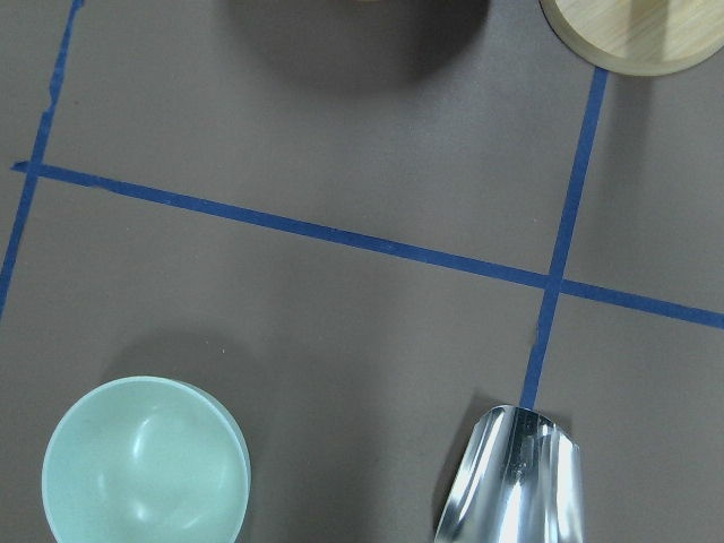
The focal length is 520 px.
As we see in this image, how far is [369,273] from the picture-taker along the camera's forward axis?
0.38 meters

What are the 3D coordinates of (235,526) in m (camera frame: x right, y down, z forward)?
(-0.082, 0.166, 0.338)

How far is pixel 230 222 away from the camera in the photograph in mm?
391

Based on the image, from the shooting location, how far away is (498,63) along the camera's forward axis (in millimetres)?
380

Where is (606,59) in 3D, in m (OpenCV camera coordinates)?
(0.172, -0.149, 0.369)

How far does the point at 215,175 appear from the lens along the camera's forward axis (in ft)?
1.29

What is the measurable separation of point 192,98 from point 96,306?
0.17m

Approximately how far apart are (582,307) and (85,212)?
375 mm

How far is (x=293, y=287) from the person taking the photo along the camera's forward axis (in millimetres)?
385

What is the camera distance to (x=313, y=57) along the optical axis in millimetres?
392

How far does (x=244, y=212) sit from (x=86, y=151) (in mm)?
135

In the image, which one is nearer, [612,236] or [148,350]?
[612,236]

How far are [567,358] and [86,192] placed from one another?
37.7 centimetres

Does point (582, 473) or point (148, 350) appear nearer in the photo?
point (582, 473)

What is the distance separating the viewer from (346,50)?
1.280 ft

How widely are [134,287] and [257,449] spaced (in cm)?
15.2

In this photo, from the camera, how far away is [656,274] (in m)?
0.36

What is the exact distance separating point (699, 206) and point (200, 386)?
14.94 inches

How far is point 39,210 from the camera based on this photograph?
40.4cm

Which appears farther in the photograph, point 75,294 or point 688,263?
point 75,294

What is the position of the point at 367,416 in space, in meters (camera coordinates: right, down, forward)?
(0.003, 0.106, 0.376)
